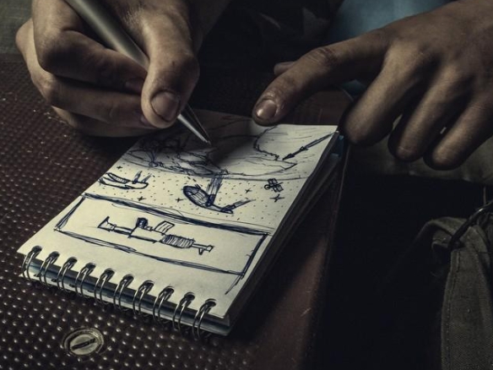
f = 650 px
Give me the width of the spiral notebook seen at (186, 220), please. Write numbers in words.
Eleven centimetres
Kindly provide the distance between the spiral notebook seen at (186, 220) and the notebook spiral binding seen at (117, 291). Write numbers in words.
Six centimetres
Guess the length of the notebook spiral binding seen at (117, 291). Write numbers in words.
Nine centimetres
